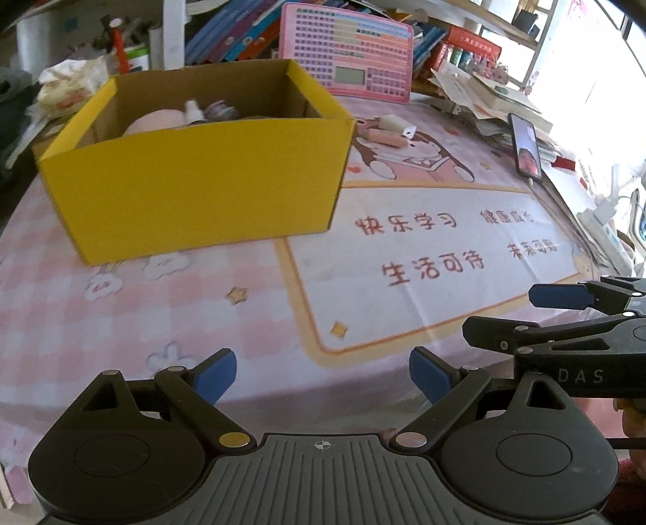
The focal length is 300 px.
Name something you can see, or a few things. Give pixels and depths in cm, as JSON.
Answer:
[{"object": "yellow cardboard box", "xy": [201, 190], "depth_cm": 20.5}]

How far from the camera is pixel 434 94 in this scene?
63.7 centimetres

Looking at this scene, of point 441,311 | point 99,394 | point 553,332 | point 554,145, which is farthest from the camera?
point 554,145

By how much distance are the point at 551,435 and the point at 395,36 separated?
77.4 centimetres

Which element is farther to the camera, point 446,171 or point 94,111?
point 446,171

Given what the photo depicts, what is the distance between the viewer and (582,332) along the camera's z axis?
0.313 ft

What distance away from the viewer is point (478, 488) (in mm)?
41

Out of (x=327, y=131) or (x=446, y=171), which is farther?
(x=446, y=171)

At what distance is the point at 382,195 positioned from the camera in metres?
0.351

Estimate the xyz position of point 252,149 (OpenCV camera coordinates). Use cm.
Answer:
(-5.0, -9.1, 19.3)

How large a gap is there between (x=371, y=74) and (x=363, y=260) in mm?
529

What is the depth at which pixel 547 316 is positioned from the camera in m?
0.283

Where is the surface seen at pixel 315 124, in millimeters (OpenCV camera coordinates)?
(-6, -109, 192)

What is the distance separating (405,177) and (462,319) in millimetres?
221

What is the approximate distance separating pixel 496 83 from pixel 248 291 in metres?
0.804

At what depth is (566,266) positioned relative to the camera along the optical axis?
1.165 feet

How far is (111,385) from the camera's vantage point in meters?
0.075

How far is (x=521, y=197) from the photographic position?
17.71 inches
